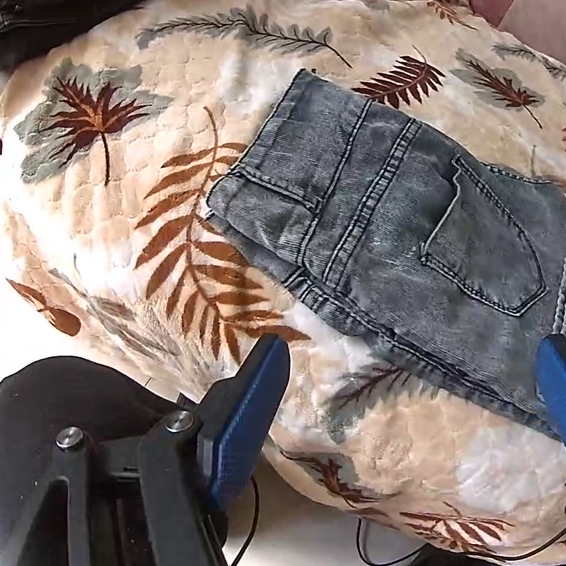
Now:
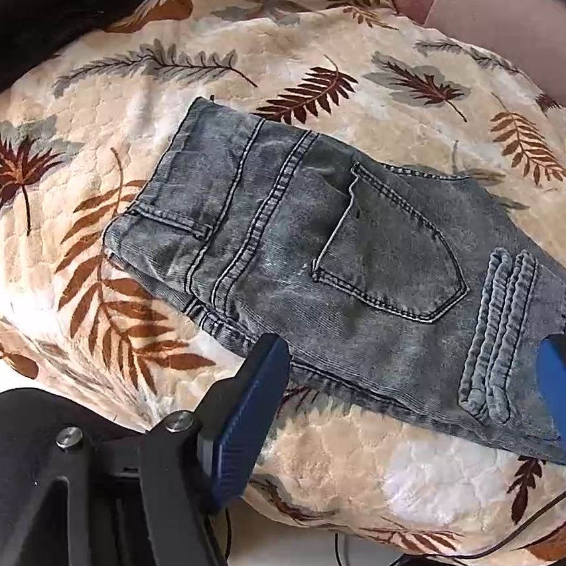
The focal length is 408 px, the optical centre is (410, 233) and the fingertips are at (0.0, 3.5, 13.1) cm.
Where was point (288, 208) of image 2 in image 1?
[400, 190]
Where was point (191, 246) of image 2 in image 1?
[303, 216]
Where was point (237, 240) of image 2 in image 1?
[346, 216]
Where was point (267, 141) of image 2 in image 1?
[375, 121]
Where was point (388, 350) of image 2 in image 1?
[485, 337]
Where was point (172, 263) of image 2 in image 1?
[284, 231]
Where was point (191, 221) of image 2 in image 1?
[301, 191]
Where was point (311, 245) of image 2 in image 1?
[419, 229]
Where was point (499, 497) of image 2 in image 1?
[557, 489]
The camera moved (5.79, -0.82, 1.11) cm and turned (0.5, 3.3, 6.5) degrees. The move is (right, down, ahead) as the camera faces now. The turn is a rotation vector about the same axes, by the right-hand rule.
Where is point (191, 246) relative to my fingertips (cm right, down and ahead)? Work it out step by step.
In image 1: (303, 216)
Lens distortion: too large to triangulate
Depth ≈ 23.3 cm
Right of the camera ≈ -14.0 cm
Down from the camera ≈ 0.8 cm
Offset = (right, down, depth) − fingertips = (-14.0, 0.8, 23.3) − (0.0, 3.5, 13.1) = (-14.0, -2.7, 10.2) cm
Would the fingertips close on that exact spot? no
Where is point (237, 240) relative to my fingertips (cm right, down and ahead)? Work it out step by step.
In image 1: (346, 216)
Lens distortion: too large to triangulate
Depth ≈ 26.0 cm
Right of the camera ≈ -11.8 cm
Down from the camera ≈ 0.5 cm
Offset = (right, down, depth) − fingertips = (-11.8, 0.5, 26.0) − (0.0, 3.5, 13.1) = (-11.8, -3.0, 12.9) cm
Would the fingertips close on that exact spot? no
